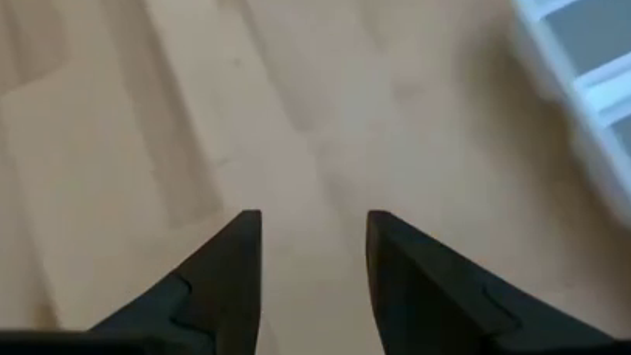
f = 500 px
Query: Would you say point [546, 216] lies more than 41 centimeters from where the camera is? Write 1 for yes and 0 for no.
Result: 0
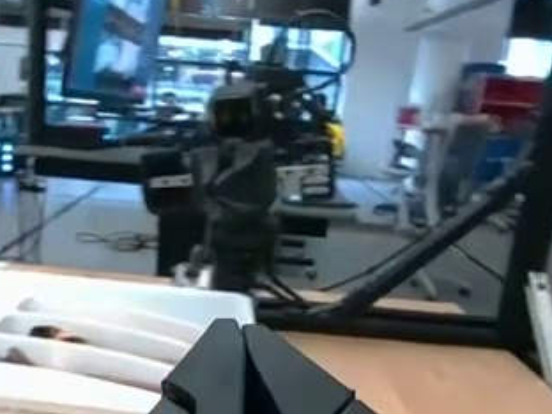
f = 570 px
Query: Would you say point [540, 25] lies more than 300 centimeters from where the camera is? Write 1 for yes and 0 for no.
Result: 1
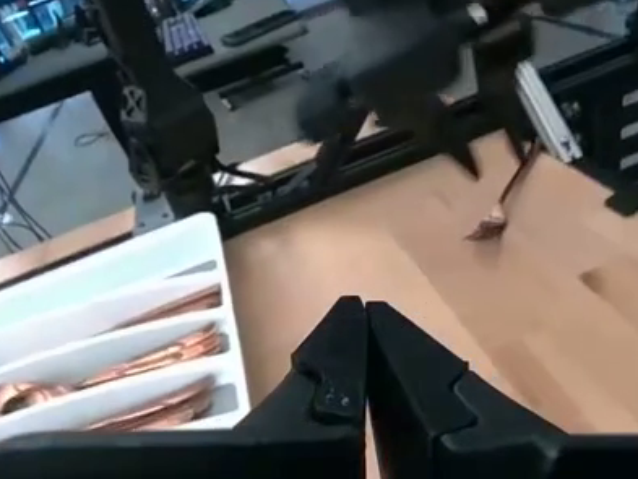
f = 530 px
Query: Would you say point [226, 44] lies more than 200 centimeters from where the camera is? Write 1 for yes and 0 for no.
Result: 0
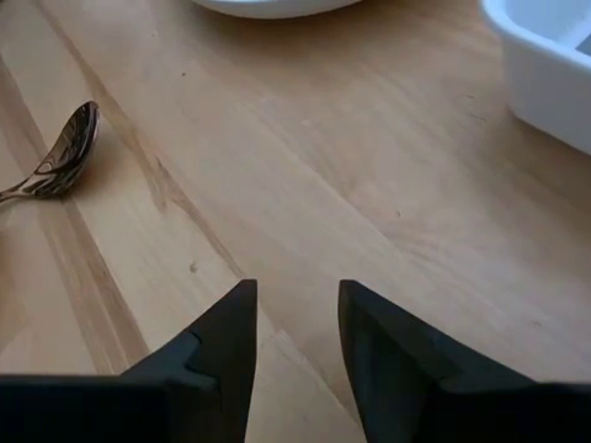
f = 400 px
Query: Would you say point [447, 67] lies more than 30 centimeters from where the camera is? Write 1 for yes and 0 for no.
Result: 0
